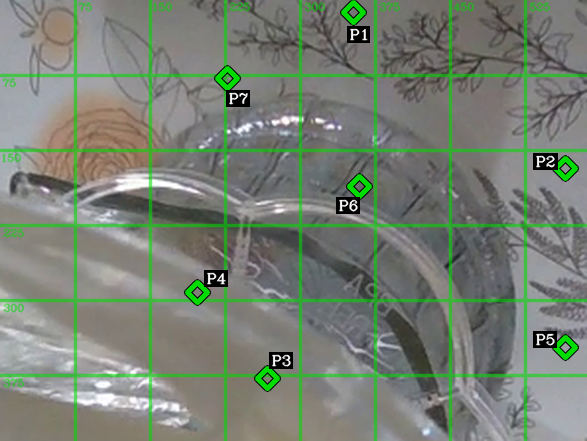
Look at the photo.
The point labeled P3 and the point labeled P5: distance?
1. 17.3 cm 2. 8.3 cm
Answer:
2. 8.3 cm
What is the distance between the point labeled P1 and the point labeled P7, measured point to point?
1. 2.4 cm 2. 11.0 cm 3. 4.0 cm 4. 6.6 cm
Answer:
3. 4.0 cm
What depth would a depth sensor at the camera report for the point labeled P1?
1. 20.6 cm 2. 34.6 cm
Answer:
1. 20.6 cm
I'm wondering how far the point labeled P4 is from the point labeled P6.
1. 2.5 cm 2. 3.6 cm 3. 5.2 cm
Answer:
3. 5.2 cm
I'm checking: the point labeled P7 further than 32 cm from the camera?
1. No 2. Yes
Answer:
1. No
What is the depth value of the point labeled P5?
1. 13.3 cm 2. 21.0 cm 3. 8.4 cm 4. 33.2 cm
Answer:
2. 21.0 cm
